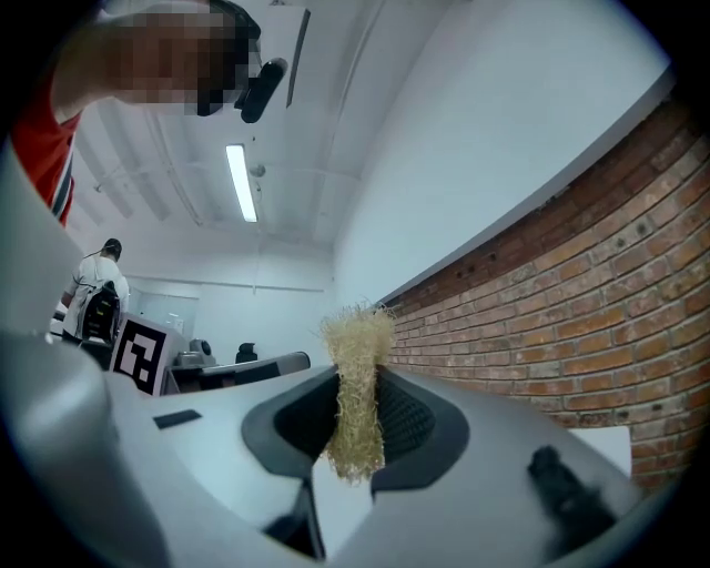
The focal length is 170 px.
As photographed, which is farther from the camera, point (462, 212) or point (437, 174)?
point (437, 174)

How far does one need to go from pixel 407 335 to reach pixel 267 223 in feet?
10.338

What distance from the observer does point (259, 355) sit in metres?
2.412

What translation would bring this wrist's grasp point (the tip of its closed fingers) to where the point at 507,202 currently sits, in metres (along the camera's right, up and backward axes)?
(0.516, 0.331, -0.321)

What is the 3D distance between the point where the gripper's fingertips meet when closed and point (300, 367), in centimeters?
8.6

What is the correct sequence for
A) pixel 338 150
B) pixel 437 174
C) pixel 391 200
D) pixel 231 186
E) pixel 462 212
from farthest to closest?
pixel 231 186 > pixel 338 150 > pixel 391 200 > pixel 437 174 > pixel 462 212

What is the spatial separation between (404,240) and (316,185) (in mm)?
1945

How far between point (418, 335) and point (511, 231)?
0.804 meters

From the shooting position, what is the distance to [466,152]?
565 mm

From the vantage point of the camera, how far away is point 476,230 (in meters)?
0.559

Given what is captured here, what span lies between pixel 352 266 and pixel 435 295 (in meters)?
1.357

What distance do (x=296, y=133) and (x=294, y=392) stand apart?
98.34 inches

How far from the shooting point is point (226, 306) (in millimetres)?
2491

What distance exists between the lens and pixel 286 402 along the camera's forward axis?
0.191ft

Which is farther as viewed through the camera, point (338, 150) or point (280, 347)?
point (280, 347)

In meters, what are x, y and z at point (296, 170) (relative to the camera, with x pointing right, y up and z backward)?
(-0.874, 1.601, -2.022)

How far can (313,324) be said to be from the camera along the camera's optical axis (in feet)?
9.438

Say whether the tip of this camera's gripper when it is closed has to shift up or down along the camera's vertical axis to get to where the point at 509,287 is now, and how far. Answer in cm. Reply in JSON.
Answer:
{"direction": "up", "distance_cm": 3.6}

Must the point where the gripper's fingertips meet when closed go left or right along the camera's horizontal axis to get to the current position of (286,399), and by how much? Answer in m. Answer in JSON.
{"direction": "left", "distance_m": 0.024}

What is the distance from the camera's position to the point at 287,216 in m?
2.823

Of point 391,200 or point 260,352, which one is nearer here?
point 391,200

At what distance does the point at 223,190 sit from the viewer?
2.198 meters

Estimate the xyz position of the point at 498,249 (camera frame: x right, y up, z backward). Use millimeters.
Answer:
(596, 148, -586)

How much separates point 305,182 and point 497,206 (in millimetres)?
2496

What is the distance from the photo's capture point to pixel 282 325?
2704 mm

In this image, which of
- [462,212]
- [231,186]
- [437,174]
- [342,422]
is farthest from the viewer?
[231,186]

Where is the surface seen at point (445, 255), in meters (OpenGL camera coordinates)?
(0.400, 0.129, -0.719)
